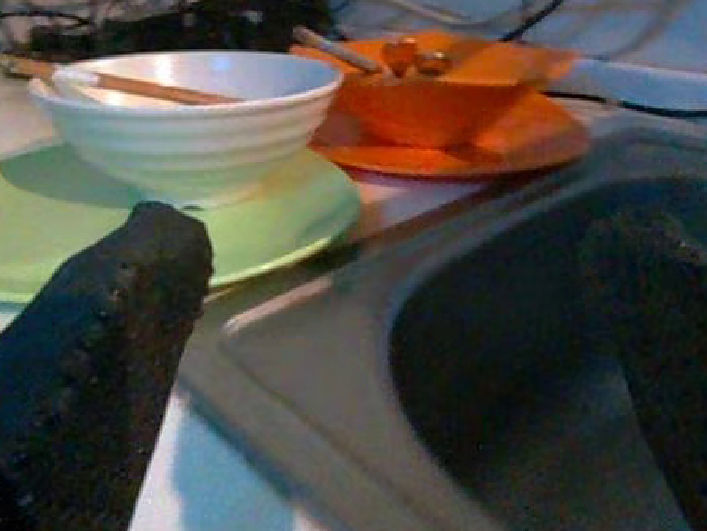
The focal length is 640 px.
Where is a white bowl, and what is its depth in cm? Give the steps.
Location: (203, 156)
Edges: (56, 129), (314, 129)
Size in pixels = 314 - 56 = 258 px
Real size: about 12.2 cm
Distance = focal length * real size / size in pixels = 640 * 12.2 / 258 = 30.3 cm
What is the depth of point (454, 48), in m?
0.533
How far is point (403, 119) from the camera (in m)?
0.423
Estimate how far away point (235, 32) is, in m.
0.739
